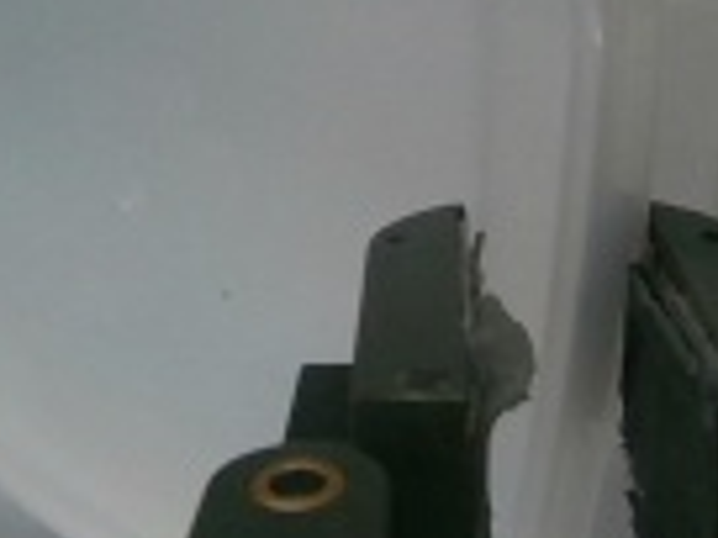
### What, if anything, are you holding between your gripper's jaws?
I'm not holding anything; the gap between the jaws is empty.

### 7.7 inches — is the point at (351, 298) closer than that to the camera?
yes

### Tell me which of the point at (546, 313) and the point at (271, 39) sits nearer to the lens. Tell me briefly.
The point at (546, 313) is closer to the camera.

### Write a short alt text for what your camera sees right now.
Two dark, worn gripper jaws in front of a smooth, whitish plastic-looking surface.

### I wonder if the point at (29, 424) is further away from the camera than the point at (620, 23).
yes

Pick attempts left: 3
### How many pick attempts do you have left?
I have 3 pick attempts left.

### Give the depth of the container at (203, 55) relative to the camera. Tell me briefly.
It's 5.5 inches away.

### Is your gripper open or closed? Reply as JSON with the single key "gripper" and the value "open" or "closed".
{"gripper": "open"}

